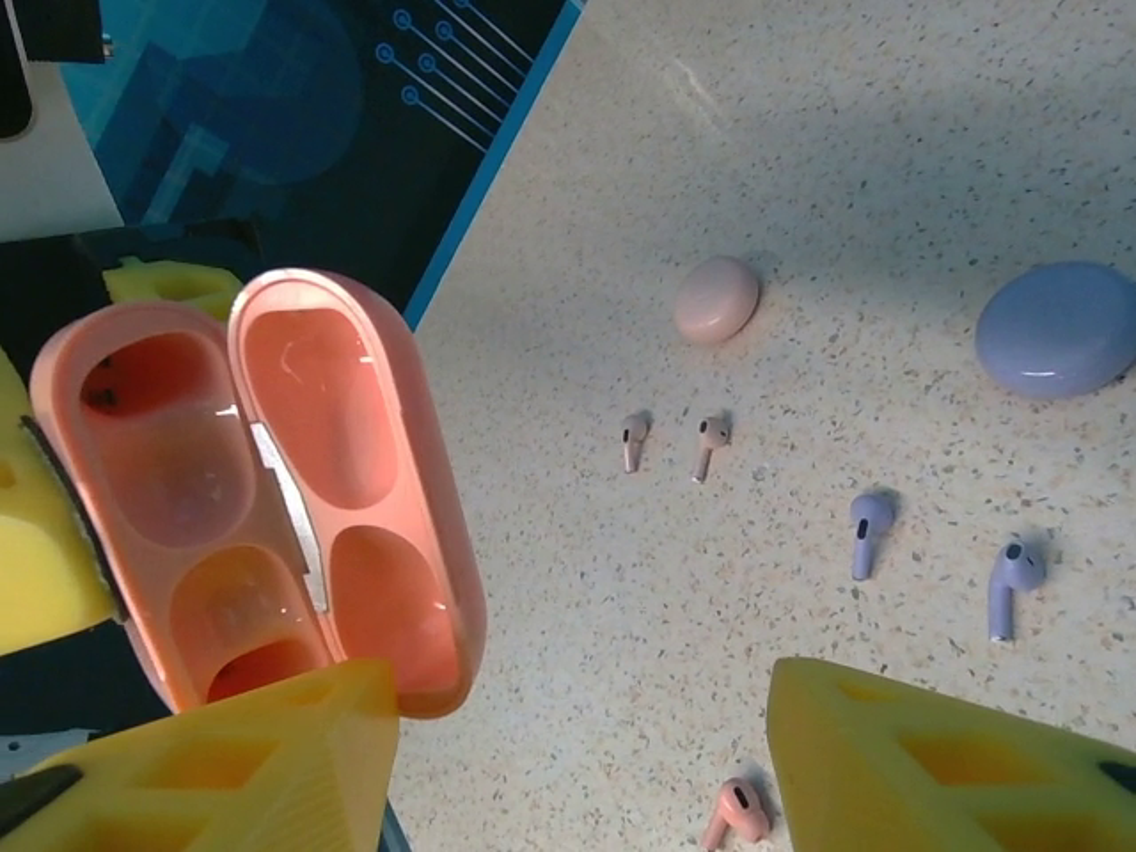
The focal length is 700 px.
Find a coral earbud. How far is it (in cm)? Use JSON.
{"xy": [737, 810], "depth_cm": 25.6}
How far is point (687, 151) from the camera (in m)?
0.461
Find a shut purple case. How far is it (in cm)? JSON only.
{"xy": [1057, 329], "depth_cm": 23.0}
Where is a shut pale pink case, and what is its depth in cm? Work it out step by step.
Position in the image: (717, 299)
Opposite edges: (682, 335), (749, 268)
Apparent span = sqrt((749 - 682)^2 + (335 - 268)^2) = 95 px
Actual span: about 4.9 cm
Depth = focal length * actual span / apparent span = 700 * 4.9 / 95 = 36.1 cm
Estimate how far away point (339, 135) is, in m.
0.676
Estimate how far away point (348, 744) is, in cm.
7.7
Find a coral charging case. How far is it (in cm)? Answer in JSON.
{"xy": [267, 480], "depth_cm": 9.4}
